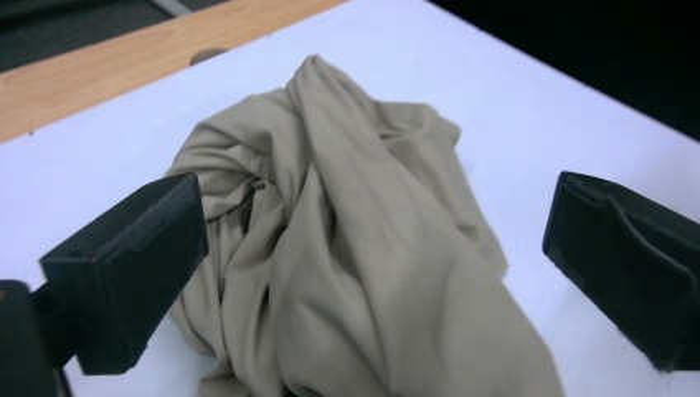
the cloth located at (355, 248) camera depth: 12.8 cm
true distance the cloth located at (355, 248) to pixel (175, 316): 8.8 cm
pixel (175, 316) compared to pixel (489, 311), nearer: pixel (489, 311)
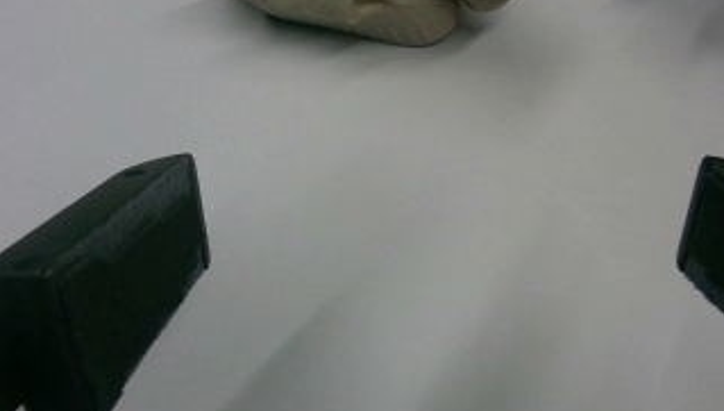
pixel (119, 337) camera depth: 6.9 cm
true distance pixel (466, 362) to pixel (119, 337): 8.4 cm
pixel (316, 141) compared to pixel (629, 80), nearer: pixel (316, 141)
